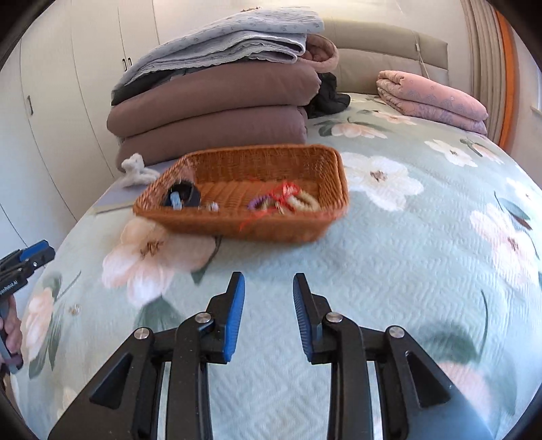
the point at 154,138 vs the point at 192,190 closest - The point at 192,190.
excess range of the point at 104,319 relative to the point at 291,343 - 1.0 inches.
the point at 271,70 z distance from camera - 15.0 inches.
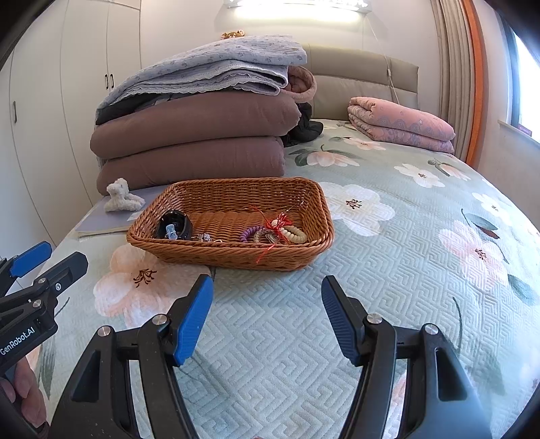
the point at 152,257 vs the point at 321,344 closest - The point at 321,344.
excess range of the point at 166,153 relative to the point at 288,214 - 4.3 inches.
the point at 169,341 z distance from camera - 2.6 inches.
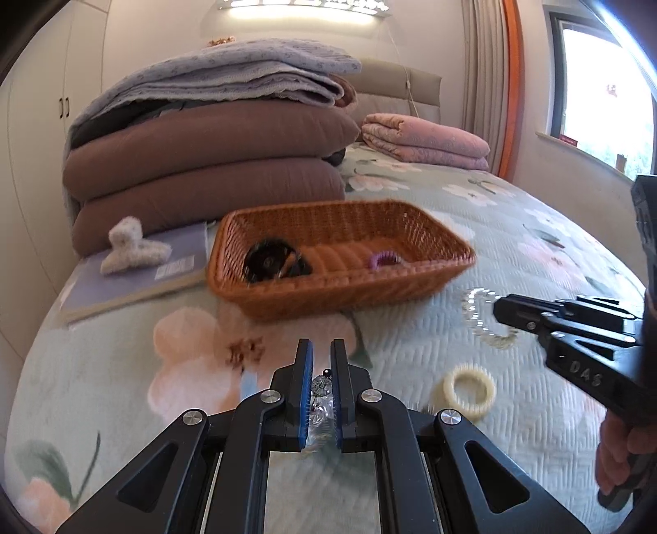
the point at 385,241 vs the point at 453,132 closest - The point at 385,241.
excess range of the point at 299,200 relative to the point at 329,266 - 6.4 inches.
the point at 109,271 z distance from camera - 11.4 inches.
